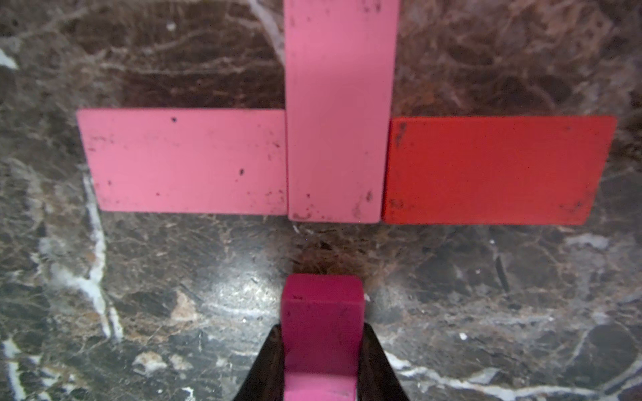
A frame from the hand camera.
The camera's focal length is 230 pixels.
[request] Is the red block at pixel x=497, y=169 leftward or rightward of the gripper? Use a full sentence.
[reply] Horizontally, the red block at pixel x=497, y=169 is offset from the gripper to the right.
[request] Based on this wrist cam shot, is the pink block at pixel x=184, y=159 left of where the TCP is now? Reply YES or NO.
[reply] YES
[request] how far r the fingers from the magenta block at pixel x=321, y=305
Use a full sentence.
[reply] The magenta block at pixel x=321, y=305 lies roughly 26 mm from the fingertips.
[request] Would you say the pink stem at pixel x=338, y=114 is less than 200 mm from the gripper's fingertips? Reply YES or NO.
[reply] YES
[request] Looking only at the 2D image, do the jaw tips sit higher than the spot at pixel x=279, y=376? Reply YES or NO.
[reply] YES.
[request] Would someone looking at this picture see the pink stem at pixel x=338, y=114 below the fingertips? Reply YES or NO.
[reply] NO.
